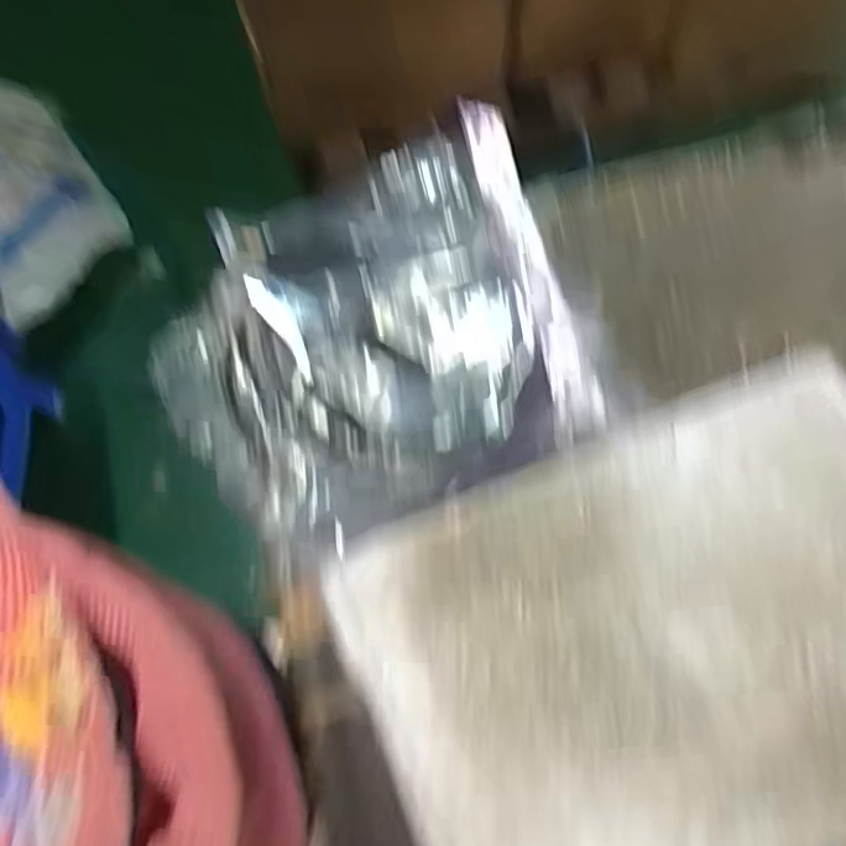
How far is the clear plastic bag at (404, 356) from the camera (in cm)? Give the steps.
Edge pixels: (171, 425), (549, 257)
Real span ~ 33.3 cm
Span in pixels = sqrt((549 - 171)**2 + (425 - 257)**2) = 414 px
Focal length ~ 720 px
Distance = focal length * real span / span in pixels = 720 * 33.3 / 414 = 57.9 cm
